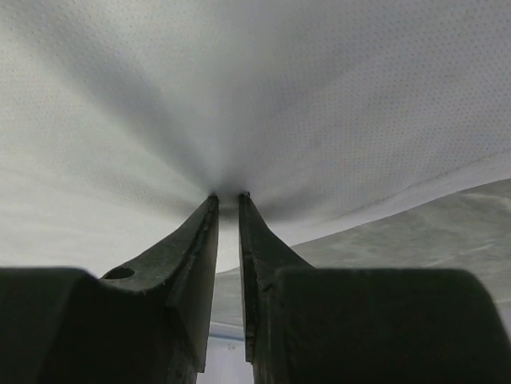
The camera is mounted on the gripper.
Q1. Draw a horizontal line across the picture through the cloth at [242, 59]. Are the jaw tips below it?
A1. yes

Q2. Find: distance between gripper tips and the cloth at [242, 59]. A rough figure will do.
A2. 0.07 metres

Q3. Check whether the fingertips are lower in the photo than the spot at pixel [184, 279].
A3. no

